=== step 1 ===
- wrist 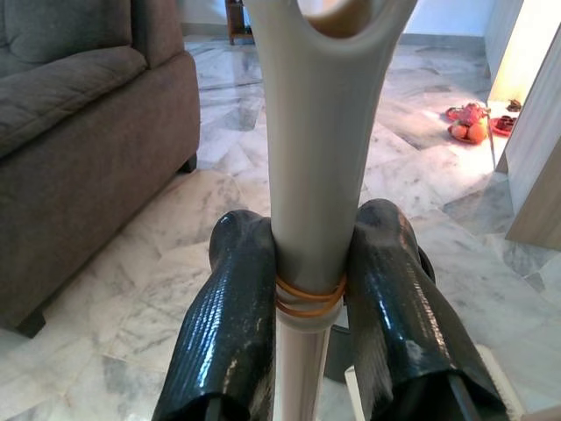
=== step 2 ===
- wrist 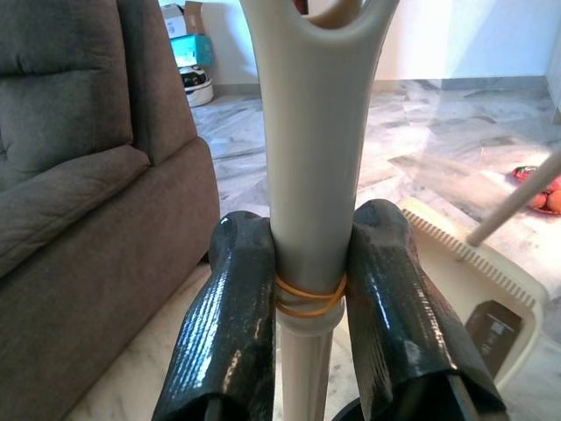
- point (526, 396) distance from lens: 0.747 m.
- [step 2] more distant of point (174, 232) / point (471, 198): Point (471, 198).
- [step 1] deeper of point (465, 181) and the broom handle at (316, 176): Point (465, 181).
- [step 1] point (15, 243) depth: 0.786 m.
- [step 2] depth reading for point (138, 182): 0.844 m.
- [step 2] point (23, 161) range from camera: 0.859 m.
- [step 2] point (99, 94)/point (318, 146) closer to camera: Point (318, 146).
